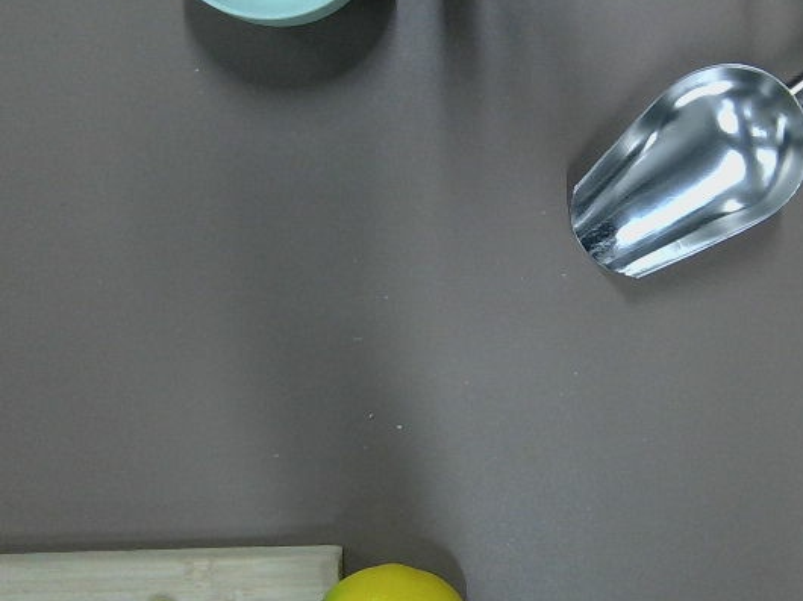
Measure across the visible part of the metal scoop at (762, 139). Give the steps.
Physical size: about 8.9 cm
Edge pixels: (725, 64), (791, 196)
Apparent size = sqrt((791 - 725)^2 + (196 - 64)^2) = 148 px
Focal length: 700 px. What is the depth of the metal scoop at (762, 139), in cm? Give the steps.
Depth = focal length * physical size / apparent size = 700 * 8.9 / 148 = 42.1 cm
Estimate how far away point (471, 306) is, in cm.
44.9
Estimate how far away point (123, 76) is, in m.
0.449
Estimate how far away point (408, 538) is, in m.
0.445
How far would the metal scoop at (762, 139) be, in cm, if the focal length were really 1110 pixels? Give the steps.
Depth = focal length * physical size / apparent size = 1110 * 8.9 / 148 = 66.8 cm
